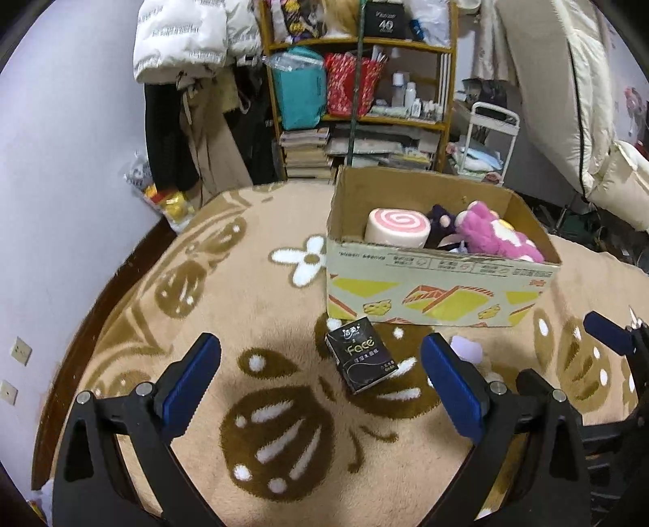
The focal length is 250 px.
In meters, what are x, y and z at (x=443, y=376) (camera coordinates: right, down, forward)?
(0.048, 0.045, 0.084)

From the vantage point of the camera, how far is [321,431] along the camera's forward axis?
191mm

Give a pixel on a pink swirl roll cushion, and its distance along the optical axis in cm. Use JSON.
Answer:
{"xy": [398, 227], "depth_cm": 27.9}

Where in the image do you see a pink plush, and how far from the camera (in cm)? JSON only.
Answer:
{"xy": [495, 235], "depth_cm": 20.7}

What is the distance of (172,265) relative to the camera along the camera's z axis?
360mm

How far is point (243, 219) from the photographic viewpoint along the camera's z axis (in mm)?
404

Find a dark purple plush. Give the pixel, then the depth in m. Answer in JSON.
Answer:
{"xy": [440, 219], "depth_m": 0.266}

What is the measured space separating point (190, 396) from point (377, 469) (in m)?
0.189

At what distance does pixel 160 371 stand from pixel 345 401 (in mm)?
217

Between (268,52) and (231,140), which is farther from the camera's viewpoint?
(231,140)

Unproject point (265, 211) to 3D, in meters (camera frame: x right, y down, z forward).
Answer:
(-0.095, -0.092, 0.419)

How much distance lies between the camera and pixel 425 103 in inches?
31.66

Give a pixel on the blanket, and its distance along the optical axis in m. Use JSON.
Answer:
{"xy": [227, 292], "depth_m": 0.302}

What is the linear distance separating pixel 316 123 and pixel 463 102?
0.602 meters

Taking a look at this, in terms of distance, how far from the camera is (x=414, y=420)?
0.622 feet

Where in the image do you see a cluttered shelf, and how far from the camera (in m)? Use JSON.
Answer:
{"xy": [361, 93], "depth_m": 0.747}

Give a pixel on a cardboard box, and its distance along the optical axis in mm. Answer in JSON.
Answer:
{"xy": [442, 292], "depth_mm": 207}

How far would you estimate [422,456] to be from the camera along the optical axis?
16.4cm

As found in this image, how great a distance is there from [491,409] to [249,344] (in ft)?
0.779

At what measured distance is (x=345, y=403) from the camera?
207mm

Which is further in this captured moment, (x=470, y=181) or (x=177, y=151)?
(x=177, y=151)

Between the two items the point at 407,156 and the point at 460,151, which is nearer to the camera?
the point at 460,151

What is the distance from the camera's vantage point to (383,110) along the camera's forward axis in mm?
819
